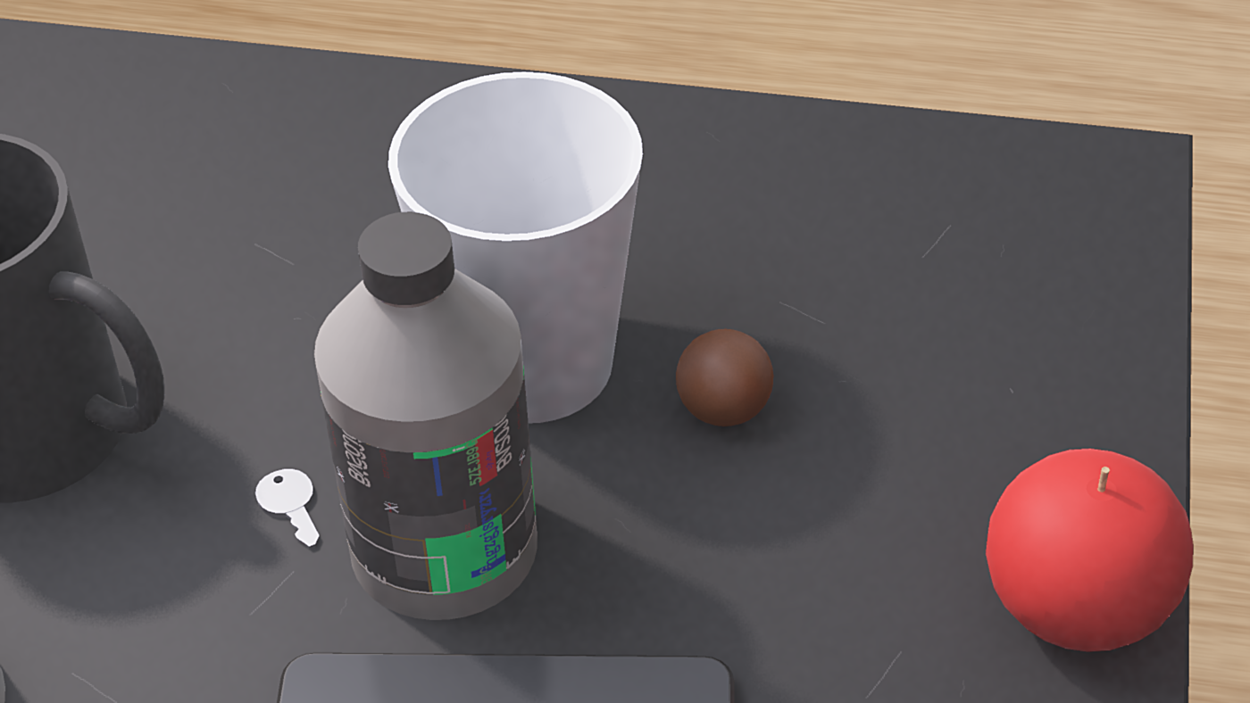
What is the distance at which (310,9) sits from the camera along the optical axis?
2.048 metres

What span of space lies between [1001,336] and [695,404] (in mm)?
135

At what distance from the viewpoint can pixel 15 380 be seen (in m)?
0.797

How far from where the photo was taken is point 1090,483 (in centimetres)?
75.0

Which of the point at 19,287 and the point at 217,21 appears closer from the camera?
the point at 19,287

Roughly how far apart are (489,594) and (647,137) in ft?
0.862

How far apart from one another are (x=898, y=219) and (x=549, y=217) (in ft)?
0.520

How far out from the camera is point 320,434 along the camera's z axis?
86.0 cm

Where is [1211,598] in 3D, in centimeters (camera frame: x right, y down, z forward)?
(41.1, 17.3, 156.0)

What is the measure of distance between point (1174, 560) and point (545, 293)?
23.7 centimetres

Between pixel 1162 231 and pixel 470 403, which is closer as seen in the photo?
pixel 470 403

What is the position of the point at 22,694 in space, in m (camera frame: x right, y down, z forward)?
(-0.211, 0.120, 0.779)

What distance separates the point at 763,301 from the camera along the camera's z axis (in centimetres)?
90.5

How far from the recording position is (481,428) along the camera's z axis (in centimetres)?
73.4

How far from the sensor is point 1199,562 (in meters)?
1.582

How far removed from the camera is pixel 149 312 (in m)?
0.908

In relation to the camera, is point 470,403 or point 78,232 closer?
point 470,403

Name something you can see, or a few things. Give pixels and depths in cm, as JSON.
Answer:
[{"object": "bottle", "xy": [428, 426], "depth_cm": 72.2}, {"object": "cup", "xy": [528, 184], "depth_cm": 86.4}]
